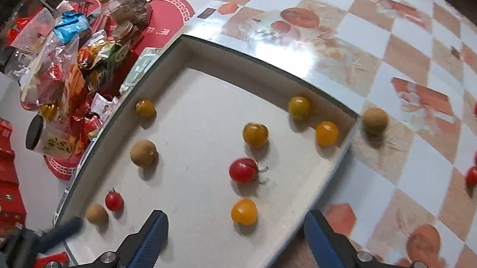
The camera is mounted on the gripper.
Pick true or false: the yellow-orange tomato located at (325, 132) is to the right of the red tomato located at (243, 169).
[a] false
[b] true
Answer: b
If I tell you to grab whichever is farther left in the image, which do you take, the yellow-orange tomato located at (325, 132) or the red tomato located at (243, 169)?
[a] the yellow-orange tomato
[b] the red tomato
Answer: b
